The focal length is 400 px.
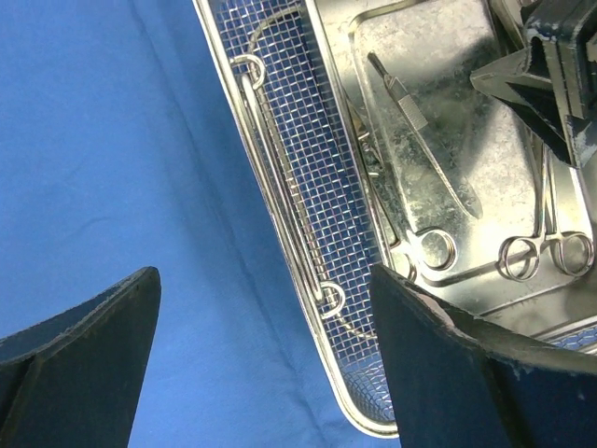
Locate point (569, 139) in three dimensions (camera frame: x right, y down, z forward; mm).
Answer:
(120, -37, 187)

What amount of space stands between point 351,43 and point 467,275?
0.16 metres

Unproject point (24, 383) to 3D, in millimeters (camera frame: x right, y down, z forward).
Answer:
(-45, 26, 62)

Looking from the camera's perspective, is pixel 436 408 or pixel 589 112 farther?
pixel 589 112

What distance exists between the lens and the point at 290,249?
0.18 metres

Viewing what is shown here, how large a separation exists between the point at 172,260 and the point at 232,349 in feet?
0.22

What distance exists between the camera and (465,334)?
0.09m

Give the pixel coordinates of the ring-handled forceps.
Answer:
[542, 211]

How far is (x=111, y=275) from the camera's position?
9.27 inches

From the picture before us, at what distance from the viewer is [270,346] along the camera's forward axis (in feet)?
0.82

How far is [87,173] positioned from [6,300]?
0.296 feet

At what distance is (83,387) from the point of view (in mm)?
83

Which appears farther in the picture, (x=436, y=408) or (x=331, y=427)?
(x=331, y=427)

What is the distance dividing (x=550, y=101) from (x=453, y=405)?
0.584ft

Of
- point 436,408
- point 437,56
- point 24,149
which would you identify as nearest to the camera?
point 436,408

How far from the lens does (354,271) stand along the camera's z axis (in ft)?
0.83

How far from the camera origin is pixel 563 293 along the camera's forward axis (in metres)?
0.27

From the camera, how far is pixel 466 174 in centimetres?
26.0
